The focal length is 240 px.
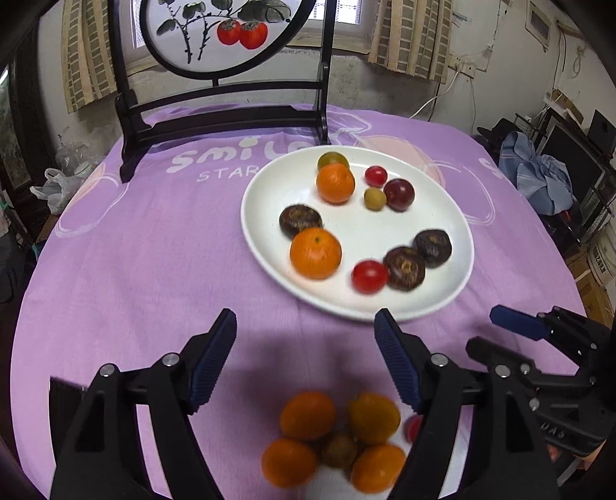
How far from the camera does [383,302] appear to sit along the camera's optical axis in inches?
7.71

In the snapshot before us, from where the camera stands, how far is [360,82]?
0.789 meters

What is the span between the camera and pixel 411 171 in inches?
11.53

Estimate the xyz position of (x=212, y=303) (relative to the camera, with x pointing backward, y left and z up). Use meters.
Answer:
(-0.192, 0.080, -0.044)

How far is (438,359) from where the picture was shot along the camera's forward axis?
0.071 metres

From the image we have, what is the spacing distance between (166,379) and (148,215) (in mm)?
255

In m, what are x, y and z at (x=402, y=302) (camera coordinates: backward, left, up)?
(-0.194, -0.087, -0.043)

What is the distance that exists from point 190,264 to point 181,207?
89 millimetres

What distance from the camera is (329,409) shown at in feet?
0.424

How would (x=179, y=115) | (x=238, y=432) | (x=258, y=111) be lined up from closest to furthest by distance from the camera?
(x=238, y=432) → (x=258, y=111) → (x=179, y=115)

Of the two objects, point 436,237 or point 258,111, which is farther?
point 258,111

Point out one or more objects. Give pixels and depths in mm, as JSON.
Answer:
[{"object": "white plate", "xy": [269, 185], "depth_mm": 262}, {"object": "dark plum", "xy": [399, 194], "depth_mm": 252}, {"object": "dark wooden stand", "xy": [223, 111], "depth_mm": 325}, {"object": "small yellow fruit", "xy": [375, 199], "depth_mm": 257}, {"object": "red tomato", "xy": [369, 276], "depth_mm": 185}]

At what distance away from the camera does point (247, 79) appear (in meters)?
0.740

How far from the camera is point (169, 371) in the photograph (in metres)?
0.066

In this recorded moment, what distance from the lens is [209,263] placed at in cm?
21.6

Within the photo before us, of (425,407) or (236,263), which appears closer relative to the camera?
(425,407)

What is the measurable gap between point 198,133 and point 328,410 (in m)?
0.423

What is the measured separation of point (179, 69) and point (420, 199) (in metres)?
0.424
